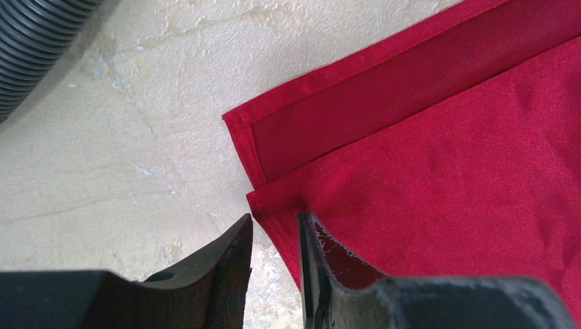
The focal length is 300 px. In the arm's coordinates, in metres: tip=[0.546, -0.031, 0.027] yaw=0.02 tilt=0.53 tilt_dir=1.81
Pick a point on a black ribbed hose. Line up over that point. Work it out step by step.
Black ribbed hose: pixel (41, 23)
Spot straight below the gripper: (281, 211)
Error right in the image ≈ -0.089 m
Error up in the image ≈ 0.087 m
Image right, in the arm's axes = (cos(yaw), sin(yaw)) = (cos(0.02), sin(0.02)) = (1.000, 0.020)
Image up, in the arm's axes = (-sin(yaw), cos(yaw)) = (-0.020, 1.000)
Move = error right × image right + error up × image up = -0.089 × (1.000, 0.020) + 0.087 × (-0.020, 1.000) = (-0.091, 0.085) m
Target = tip + move = (0.546, -0.031) + (-0.091, 0.085) = (0.455, 0.054) m
Distance to move = √((-0.091)² + 0.085²) = 0.125 m
Lined up before the move (within 0.02 m)? 0.125 ≥ 0.02, so no
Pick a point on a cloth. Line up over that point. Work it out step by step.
Cloth: pixel (416, 142)
Spot straight below the gripper: (281, 211)
Error right in the image ≈ 0.063 m
Error up in the image ≈ 0.039 m
Image right, in the arm's axes = (cos(yaw), sin(yaw)) = (cos(0.02), sin(0.02)) = (1.000, 0.020)
Image up, in the arm's axes = (-sin(yaw), cos(yaw)) = (-0.020, 1.000)
Move = error right × image right + error up × image up = 0.063 × (1.000, 0.020) + 0.039 × (-0.020, 1.000) = (0.062, 0.040) m
Target = tip + move = (0.546, -0.031) + (0.062, 0.040) = (0.608, 0.009) m
Distance to move = √(0.062² + 0.040²) = 0.074 m
Lined up before the move (within 0.02 m)? 0.074 ≥ 0.02, so no
